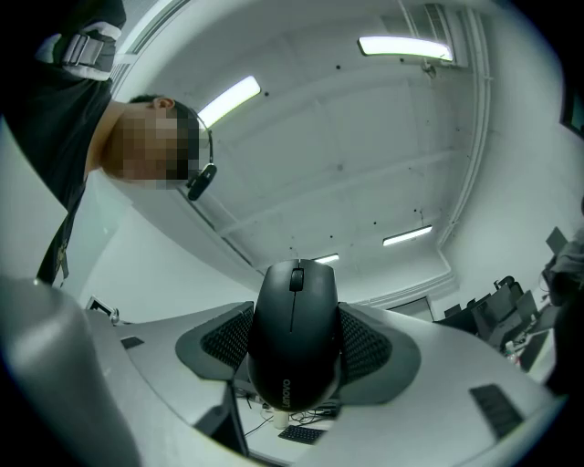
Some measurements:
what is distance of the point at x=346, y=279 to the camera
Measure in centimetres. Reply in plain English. The point at x=346, y=279 sits 380.0 cm from the camera.
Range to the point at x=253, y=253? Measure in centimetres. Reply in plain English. From the lens, the point at x=253, y=253 is about 375.4 cm away.
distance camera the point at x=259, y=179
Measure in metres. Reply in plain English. The point at x=259, y=179 sits 2.309 m from the camera.
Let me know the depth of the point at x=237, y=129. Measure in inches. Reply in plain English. The estimated depth of the point at x=237, y=129 from the camera is 67.7 in.
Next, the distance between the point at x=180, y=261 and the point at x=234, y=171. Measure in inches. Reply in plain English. Taking depth into account, the point at x=180, y=261 and the point at x=234, y=171 are 70.7 in apart.
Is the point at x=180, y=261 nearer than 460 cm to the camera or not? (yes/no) Yes
